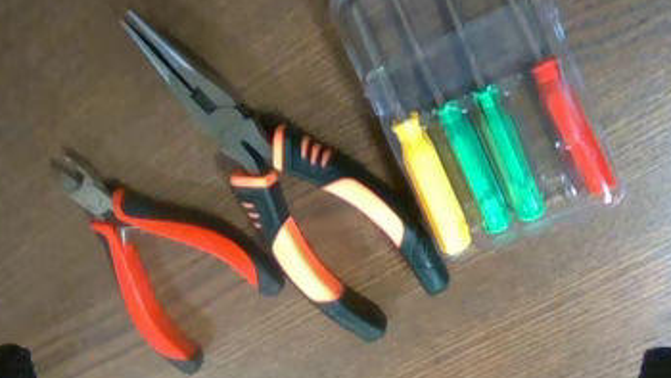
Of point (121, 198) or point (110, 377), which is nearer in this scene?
point (121, 198)

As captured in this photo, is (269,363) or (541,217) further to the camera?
(269,363)

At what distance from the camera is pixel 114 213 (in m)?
0.272

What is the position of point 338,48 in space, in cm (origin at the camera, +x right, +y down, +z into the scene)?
(0.1, -5.6, 24.4)

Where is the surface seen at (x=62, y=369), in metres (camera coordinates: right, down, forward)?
(-0.136, 0.090, 0.314)

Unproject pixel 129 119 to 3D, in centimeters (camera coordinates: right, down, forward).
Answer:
(-8.9, -3.0, 26.8)

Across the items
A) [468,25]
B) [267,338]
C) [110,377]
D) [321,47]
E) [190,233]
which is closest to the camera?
[468,25]

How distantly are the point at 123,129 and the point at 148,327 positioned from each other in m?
0.089

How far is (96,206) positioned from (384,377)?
5.84 inches

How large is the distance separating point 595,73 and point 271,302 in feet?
0.543

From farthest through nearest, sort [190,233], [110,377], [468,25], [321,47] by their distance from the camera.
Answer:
[110,377] > [190,233] > [321,47] > [468,25]

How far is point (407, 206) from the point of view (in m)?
0.256

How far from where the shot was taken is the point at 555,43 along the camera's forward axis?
22.4 cm

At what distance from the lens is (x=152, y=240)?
28.4 centimetres

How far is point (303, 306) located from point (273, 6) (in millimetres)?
130

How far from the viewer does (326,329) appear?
0.282 meters

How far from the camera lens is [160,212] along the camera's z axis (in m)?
0.273

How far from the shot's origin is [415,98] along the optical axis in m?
0.232

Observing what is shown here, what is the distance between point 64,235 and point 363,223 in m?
0.141

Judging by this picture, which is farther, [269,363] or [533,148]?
[269,363]

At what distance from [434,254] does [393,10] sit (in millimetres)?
97

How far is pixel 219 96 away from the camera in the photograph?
0.805 ft

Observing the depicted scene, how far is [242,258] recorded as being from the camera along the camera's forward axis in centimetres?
26.6
